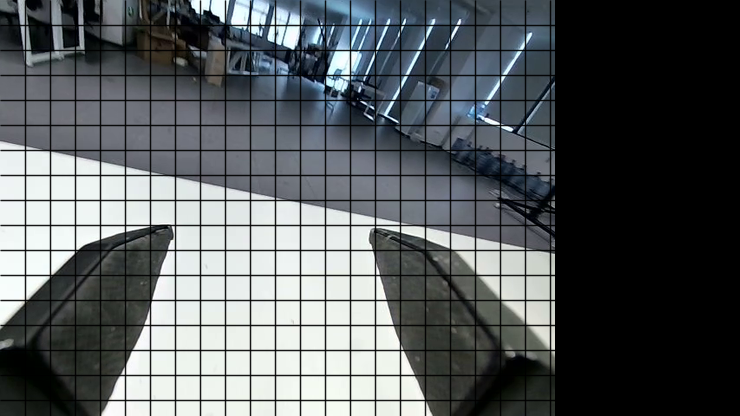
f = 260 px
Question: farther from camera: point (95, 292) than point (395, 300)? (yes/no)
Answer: No.

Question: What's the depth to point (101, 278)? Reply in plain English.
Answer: 2.5in from the camera.

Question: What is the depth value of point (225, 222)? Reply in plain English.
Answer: 13.1in, roughly.

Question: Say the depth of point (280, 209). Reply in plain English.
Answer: The camera is 15.7in from point (280, 209).

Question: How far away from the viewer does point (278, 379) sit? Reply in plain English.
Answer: Somewhere near 7.8in.

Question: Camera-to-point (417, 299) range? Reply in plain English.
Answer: It's 2.7in away.

